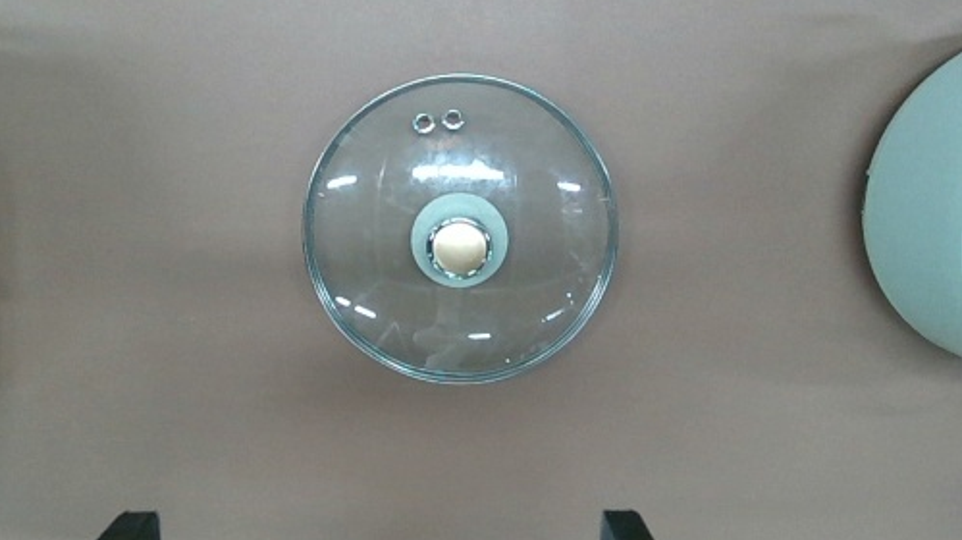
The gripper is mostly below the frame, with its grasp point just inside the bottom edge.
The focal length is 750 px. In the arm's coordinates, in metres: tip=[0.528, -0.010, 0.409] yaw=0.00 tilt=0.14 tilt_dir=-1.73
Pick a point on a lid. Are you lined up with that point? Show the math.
Lid: pixel (459, 209)
Spot straight below the gripper: (428, 208)
Offset right in the picture: about 0.022 m
Offset up in the picture: about 0.000 m
Picture right, in the arm's axes = (cos(yaw), sin(yaw)) = (cos(0.00), sin(0.00)) = (1.000, 0.000)
Picture up, in the arm's axes = (-sin(yaw), cos(yaw)) = (0.000, 1.000)
Move = offset right * picture right + offset up * picture up = 0.022 * (1.000, 0.000) + 0.000 * (0.000, 1.000) = (0.022, 0.000) m
New position = tip + move = (0.528, -0.010) + (0.022, 0.000) = (0.550, -0.010) m
Length of the move = sqrt(0.022^2 + 0.000^2) = 0.022 m
Lined up (within 0.02 m)? 0.022 >= 0.02, so no
